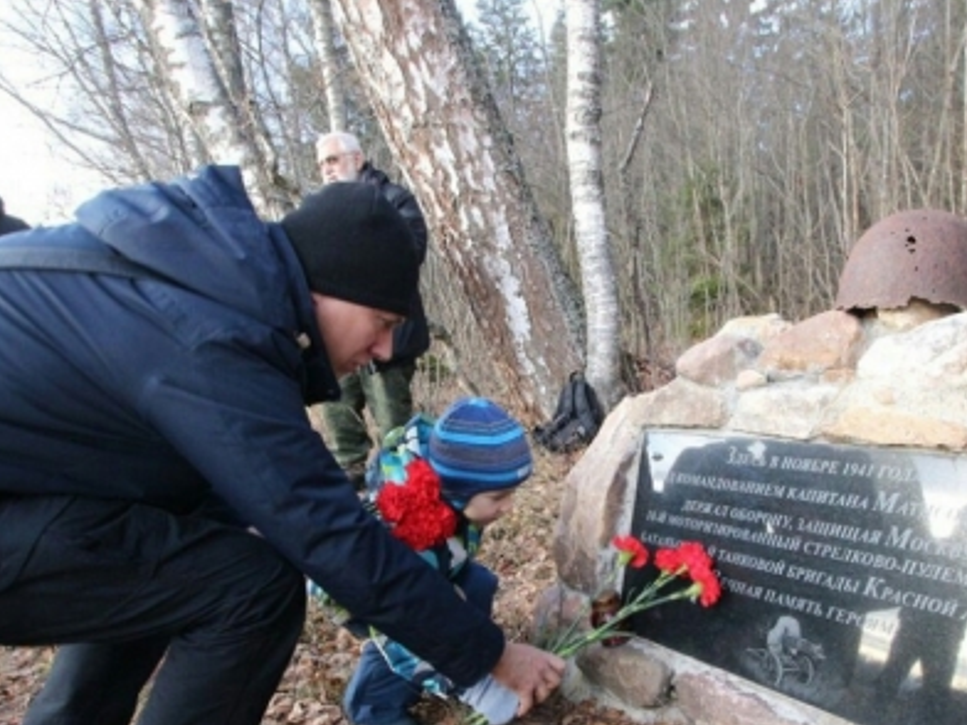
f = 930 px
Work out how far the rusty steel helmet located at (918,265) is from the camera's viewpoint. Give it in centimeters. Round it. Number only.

150

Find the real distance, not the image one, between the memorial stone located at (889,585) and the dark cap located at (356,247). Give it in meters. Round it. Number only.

0.90

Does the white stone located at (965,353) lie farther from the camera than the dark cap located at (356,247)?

yes

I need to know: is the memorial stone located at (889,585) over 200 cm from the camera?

no

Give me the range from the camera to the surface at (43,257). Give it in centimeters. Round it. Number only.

109

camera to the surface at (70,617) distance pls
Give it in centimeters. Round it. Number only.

117

